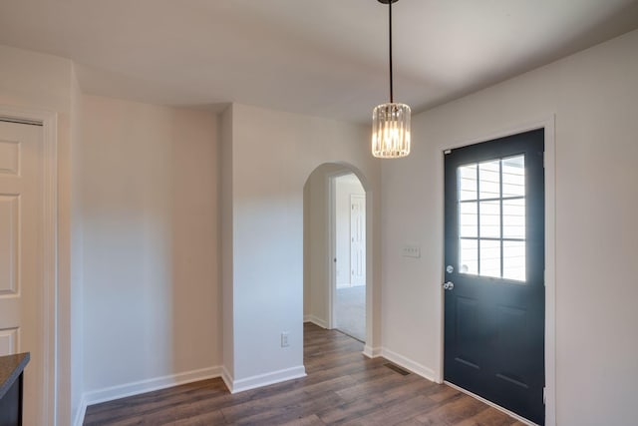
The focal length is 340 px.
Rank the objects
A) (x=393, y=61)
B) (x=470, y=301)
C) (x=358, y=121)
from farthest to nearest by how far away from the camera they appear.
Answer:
1. (x=358, y=121)
2. (x=470, y=301)
3. (x=393, y=61)

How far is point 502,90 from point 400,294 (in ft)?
6.72

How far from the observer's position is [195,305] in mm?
3123

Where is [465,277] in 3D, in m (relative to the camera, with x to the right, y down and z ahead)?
(1.23, 0.54, 2.87)

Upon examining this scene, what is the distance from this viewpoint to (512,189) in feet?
8.27

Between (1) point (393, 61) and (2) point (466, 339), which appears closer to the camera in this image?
(1) point (393, 61)

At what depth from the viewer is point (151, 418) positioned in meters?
2.51

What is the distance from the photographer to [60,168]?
2139 millimetres

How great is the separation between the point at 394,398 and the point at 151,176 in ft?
9.10

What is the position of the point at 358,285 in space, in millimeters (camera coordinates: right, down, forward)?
(888, 1641, 7695)

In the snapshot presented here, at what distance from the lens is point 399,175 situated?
11.5 ft

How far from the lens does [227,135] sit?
10.1ft

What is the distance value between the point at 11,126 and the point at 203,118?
143 cm

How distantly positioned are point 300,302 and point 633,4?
9.78ft

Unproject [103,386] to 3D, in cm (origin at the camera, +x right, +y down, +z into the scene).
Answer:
(-175, 141, 276)

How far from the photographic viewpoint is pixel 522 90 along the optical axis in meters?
2.45

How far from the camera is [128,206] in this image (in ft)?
9.39

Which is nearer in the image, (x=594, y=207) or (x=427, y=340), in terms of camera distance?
(x=594, y=207)

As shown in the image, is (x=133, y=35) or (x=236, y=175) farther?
(x=236, y=175)

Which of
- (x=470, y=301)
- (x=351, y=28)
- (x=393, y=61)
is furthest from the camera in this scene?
(x=470, y=301)

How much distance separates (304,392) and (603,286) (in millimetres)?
2294

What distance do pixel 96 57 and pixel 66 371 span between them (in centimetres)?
199

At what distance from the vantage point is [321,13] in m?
1.72
